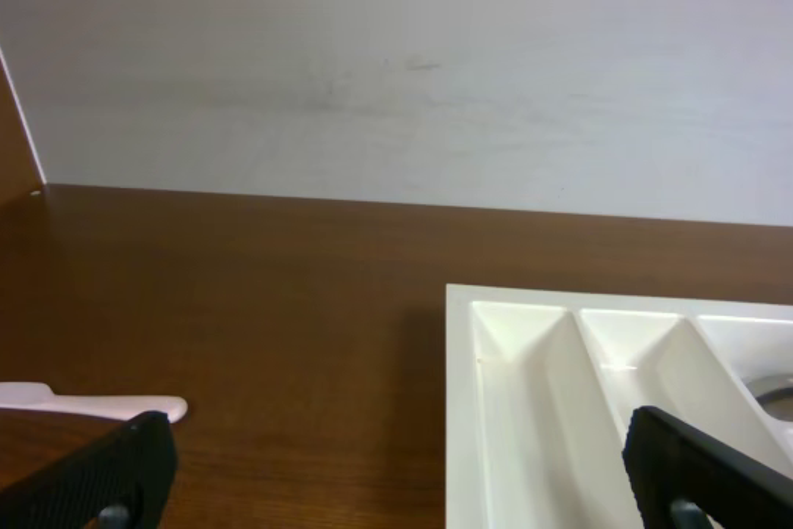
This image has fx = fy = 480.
<question>Is 50 cm more than the distance from the fingertips to the white plastic utensil at pixel (x=15, y=396)?</question>
<answer>yes</answer>
